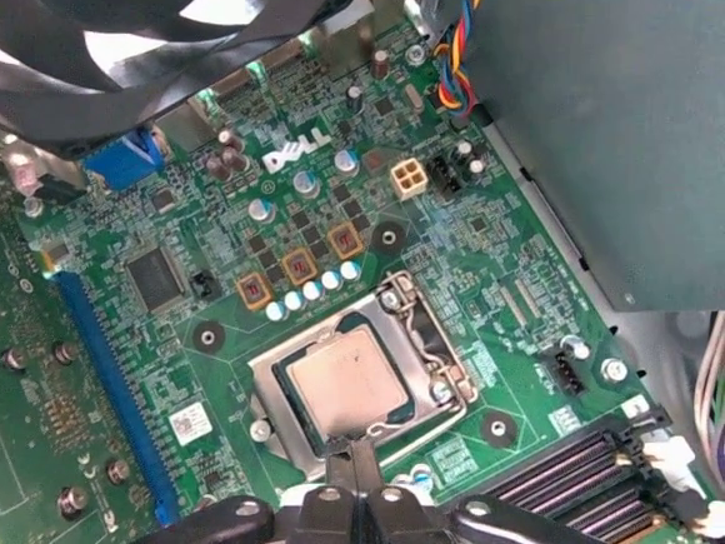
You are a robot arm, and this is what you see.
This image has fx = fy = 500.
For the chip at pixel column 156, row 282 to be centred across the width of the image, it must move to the right.
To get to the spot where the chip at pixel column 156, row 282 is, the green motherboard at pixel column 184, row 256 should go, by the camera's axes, 10 mm left, 9 mm down and 1 mm back.
